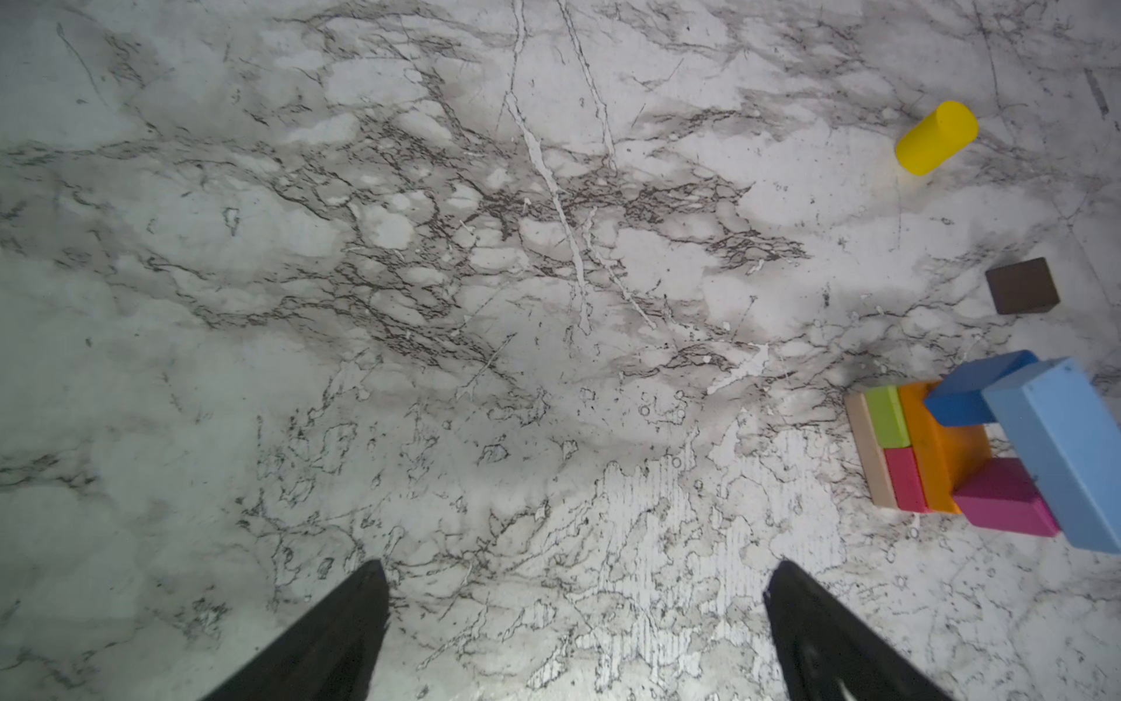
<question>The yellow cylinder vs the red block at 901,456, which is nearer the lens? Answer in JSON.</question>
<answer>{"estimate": "red block"}</answer>
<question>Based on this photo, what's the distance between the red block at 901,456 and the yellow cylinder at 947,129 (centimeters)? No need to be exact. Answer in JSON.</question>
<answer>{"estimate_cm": 20}</answer>
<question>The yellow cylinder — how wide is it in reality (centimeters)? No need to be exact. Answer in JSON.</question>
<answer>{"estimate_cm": 3}</answer>
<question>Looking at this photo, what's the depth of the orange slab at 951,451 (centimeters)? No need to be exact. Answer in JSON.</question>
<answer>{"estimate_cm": 18}</answer>
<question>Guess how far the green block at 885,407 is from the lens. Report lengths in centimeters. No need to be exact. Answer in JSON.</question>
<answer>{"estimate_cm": 21}</answer>
